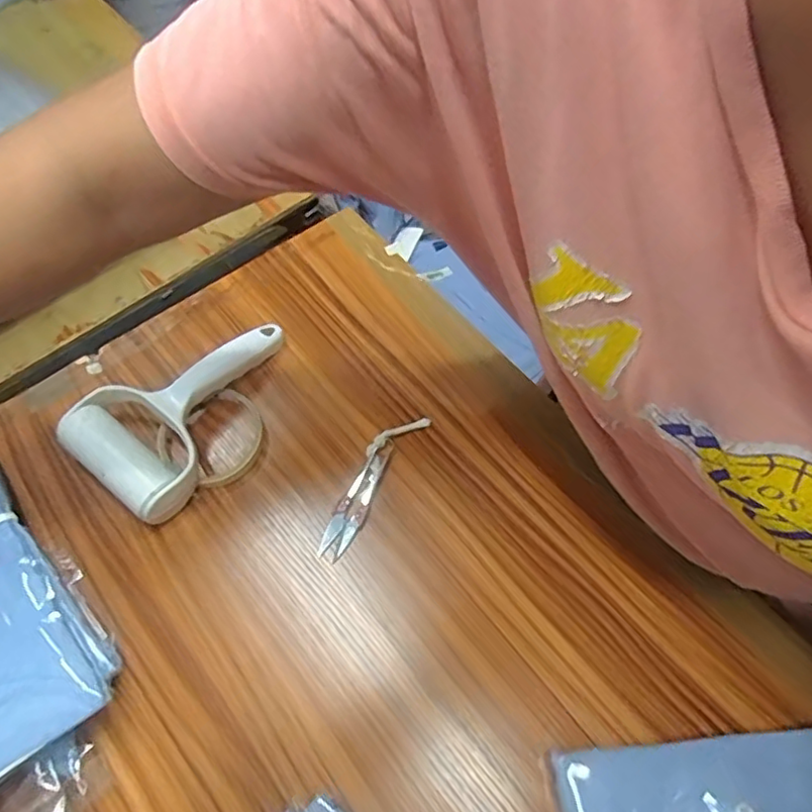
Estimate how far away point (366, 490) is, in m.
0.481
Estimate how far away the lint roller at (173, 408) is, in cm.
50.0
